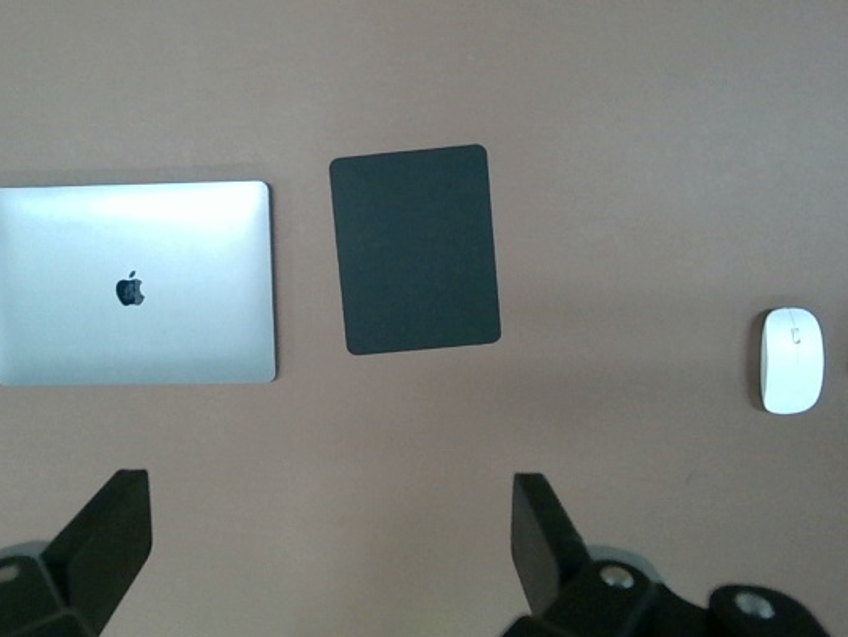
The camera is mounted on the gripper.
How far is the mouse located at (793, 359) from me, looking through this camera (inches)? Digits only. 25
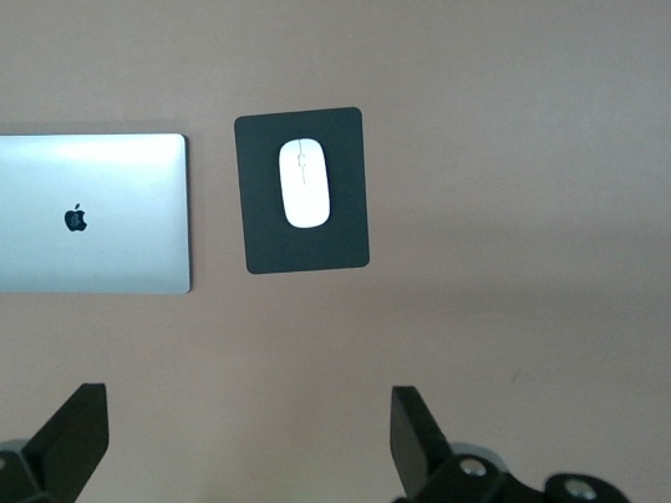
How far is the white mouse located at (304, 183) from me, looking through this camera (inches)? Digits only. 24
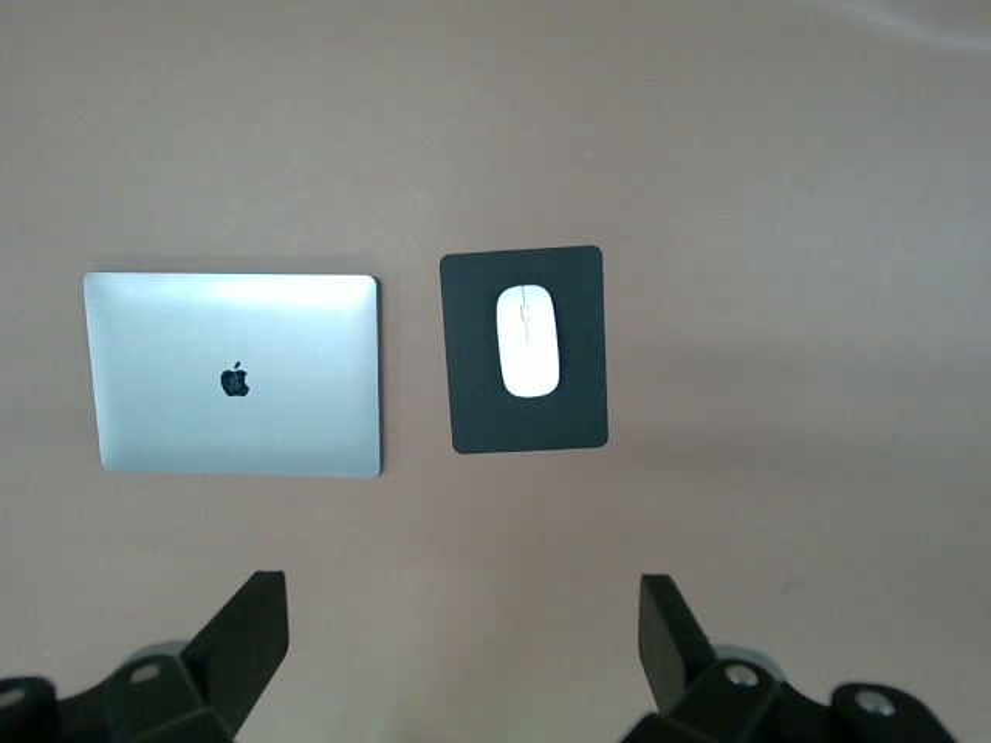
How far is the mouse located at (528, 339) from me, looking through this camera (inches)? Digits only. 23
